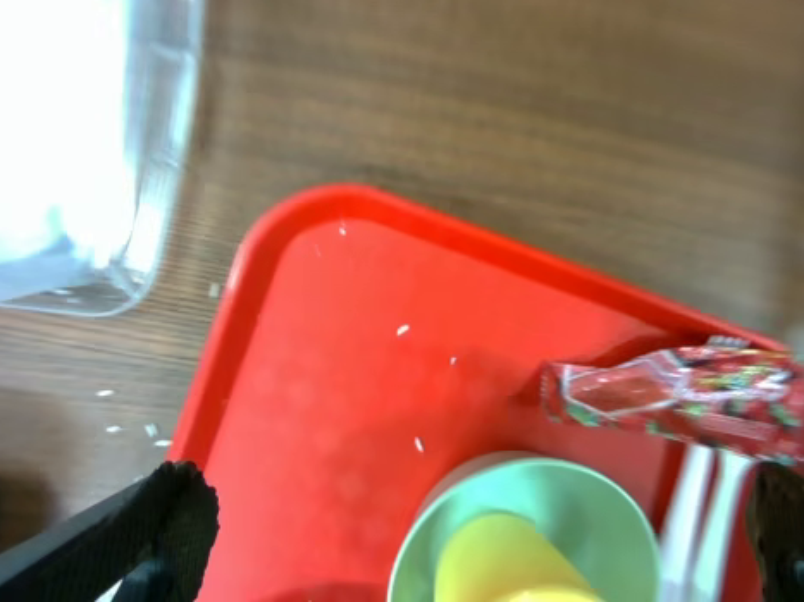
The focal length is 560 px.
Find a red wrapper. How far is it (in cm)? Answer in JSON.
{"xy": [723, 396], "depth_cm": 28.0}
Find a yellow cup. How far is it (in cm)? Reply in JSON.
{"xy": [501, 565], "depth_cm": 21.6}
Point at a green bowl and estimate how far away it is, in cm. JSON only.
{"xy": [581, 509], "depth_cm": 26.3}
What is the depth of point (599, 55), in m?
0.280
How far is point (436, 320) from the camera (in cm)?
27.0
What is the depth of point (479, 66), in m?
0.270
